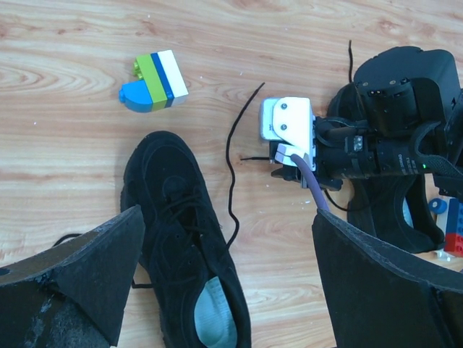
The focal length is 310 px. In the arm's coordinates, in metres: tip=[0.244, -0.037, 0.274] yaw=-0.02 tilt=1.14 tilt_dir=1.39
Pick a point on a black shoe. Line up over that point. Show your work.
Black shoe: pixel (185, 257)
Where the gripper would land: (170, 231)
Offset right in the image ≈ 0.015 m
Offset up in the image ≈ -0.026 m
Image right, in the arm's axes = (cos(yaw), sin(yaw)) = (cos(-0.02), sin(-0.02)) = (1.000, -0.020)
Image up, in the arm's axes = (-sin(yaw), cos(yaw)) = (0.020, 1.000)
Move = offset right · image right + offset up · image up = 0.015 · (1.000, -0.020) + (-0.026) · (0.020, 1.000) = (0.014, -0.026) m
New position = tip + move = (0.244, -0.037) + (0.014, -0.026) = (0.258, -0.063) m
Length of the move = √(0.014² + (-0.026)²) = 0.030 m
Lined up to begin with (within 0.02 m)? 0.030 ≥ 0.02, so no
